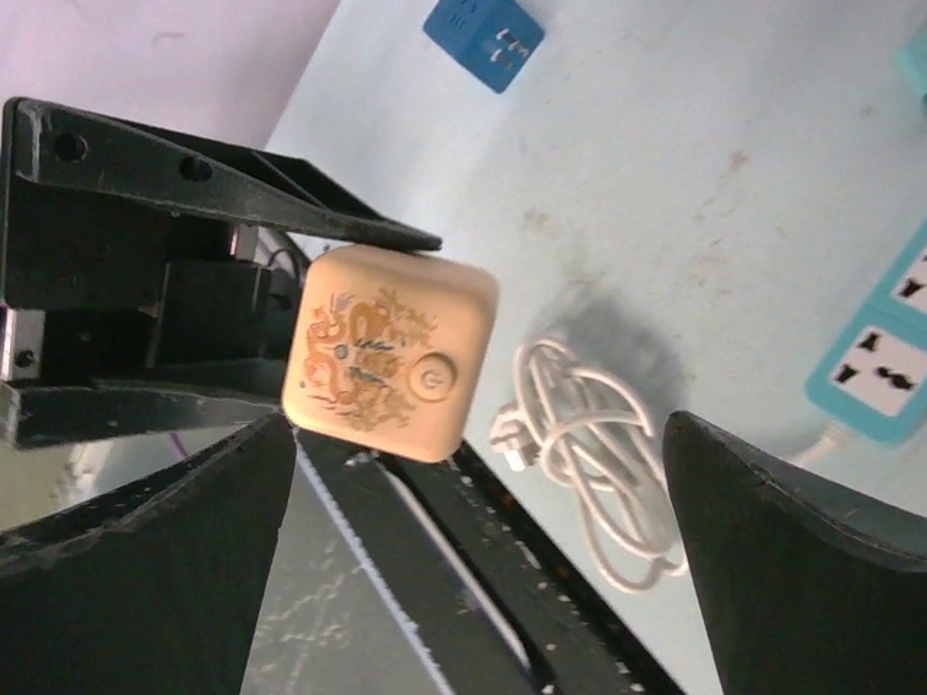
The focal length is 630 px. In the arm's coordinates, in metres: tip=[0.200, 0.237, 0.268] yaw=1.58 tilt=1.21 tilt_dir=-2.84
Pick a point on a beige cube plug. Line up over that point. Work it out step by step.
Beige cube plug: pixel (399, 307)
Spot straight below the gripper: (770, 458)
Offset right in the image ~ -0.032 m
Offset up in the image ~ 0.036 m
Image right, in the arm's axes = (cos(yaw), sin(yaw)) = (cos(1.58), sin(1.58)) = (-0.009, 1.000)
Image up, in the arm's axes = (-sin(yaw), cos(yaw)) = (-1.000, -0.009)
Move = offset right * image right + offset up * image up = -0.032 * (-0.009, 1.000) + 0.036 * (-1.000, -0.009) = (-0.036, -0.032) m
Target = tip + move = (0.200, 0.237) + (-0.036, -0.032) = (0.164, 0.205) m
Length of the move = sqrt((-0.036)**2 + (-0.032)**2) = 0.048 m
Lined up before the move (within 0.02 m)? 0.048 >= 0.02, so no
